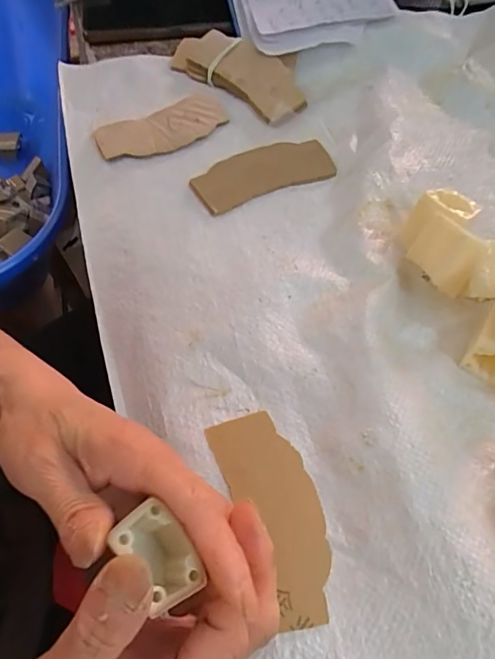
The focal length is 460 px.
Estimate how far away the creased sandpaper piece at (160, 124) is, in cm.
38.0
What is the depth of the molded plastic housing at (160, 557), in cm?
16.5
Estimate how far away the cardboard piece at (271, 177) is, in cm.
36.5
